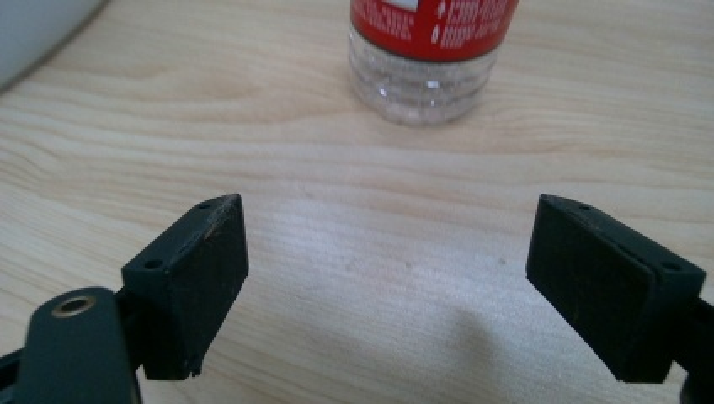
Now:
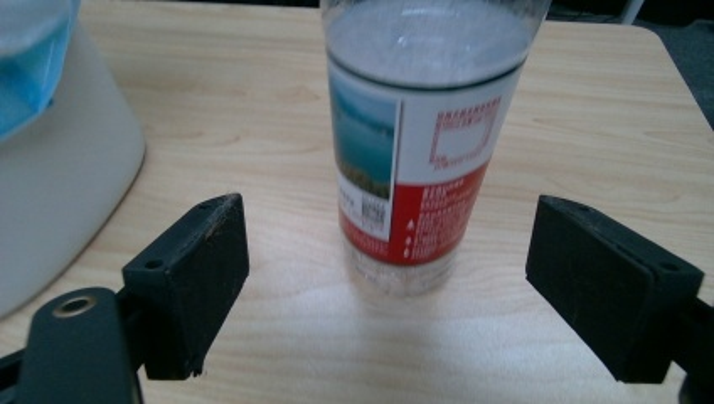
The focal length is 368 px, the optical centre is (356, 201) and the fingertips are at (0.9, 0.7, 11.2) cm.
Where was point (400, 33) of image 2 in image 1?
out of view
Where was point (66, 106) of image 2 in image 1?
out of view
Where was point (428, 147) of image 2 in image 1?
out of view
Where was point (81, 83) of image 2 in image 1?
out of view
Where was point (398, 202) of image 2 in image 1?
out of view
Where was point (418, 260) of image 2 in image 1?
[448, 53]
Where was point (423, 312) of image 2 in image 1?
[441, 145]
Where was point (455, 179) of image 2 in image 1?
out of view
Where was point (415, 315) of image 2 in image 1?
[431, 147]
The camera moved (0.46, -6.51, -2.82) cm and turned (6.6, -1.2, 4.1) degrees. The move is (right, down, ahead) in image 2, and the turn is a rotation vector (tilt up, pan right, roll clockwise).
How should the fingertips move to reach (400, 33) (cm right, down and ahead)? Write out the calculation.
Match in image 1: out of view, so can't triangulate
Depth ≈ 9.7 cm
Right of the camera = (x - centre x) · depth / focal length = (400 - 356) · 9.7 / 368 = 1.2 cm
Down from the camera = (y - centre y) · depth / focal length = (33 - 201) · 9.7 / 368 = -4.4 cm
Offset = (right, down, depth) - fingertips = (1.2, -4.4, 9.7) - (0.9, 0.7, 11.2) = (0.3, -5.1, -1.5) cm
Between the fingers? no
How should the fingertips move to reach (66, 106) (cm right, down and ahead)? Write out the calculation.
Match in image 1: out of view, so can't triangulate
Depth ≈ 19.8 cm
Right of the camera ≈ -15.8 cm
Down from the camera ≈ -5.2 cm
Offset = (right, down, depth) - fingertips = (-15.8, -5.2, 19.8) - (0.9, 0.7, 11.2) = (-16.7, -5.9, 8.6) cm
Between the fingers? no
